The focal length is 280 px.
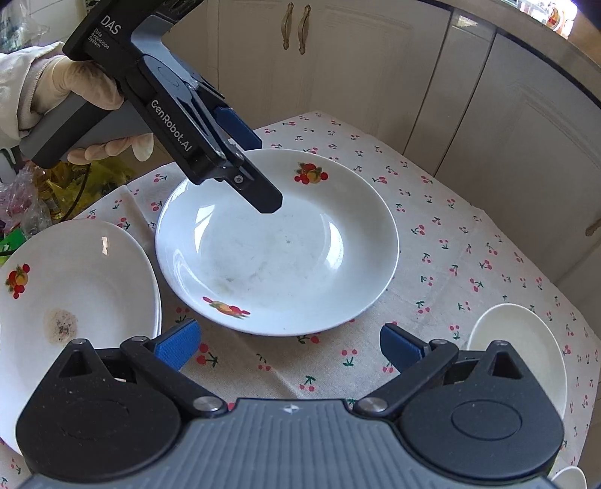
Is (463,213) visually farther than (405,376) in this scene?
Yes

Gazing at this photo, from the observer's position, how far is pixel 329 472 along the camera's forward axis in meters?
0.035

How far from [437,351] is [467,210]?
26.2 centimetres

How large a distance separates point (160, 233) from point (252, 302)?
0.269ft

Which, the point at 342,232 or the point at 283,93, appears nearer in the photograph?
the point at 342,232

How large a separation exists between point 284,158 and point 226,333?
165mm

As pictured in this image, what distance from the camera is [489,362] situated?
0.220ft

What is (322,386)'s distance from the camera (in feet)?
0.529

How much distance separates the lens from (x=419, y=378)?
67 millimetres

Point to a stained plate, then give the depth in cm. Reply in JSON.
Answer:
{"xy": [83, 278], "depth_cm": 17.0}

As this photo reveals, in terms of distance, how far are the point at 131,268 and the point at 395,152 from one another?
1.063 feet

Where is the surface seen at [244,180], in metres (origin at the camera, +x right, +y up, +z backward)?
(-0.026, 0.044, -0.155)

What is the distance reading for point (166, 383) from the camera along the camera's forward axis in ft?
0.203

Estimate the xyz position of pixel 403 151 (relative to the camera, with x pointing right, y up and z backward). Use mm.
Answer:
(250, 235, -553)

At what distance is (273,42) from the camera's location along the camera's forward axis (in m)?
0.602

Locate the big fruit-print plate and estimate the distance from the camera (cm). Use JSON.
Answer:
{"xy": [278, 241], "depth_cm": 22.7}

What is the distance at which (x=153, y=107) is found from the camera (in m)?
0.110

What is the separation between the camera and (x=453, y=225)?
0.259 meters

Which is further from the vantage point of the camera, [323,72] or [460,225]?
[323,72]
